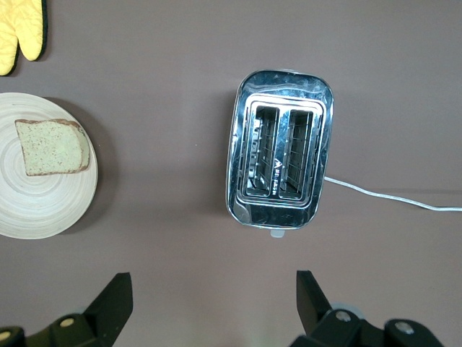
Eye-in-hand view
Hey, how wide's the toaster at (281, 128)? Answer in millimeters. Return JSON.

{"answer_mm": 155}

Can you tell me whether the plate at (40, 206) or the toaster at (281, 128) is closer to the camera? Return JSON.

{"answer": "toaster"}

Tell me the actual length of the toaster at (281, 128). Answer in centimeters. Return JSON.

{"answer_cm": 24.7}

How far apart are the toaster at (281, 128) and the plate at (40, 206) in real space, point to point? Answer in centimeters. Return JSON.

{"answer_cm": 55.1}

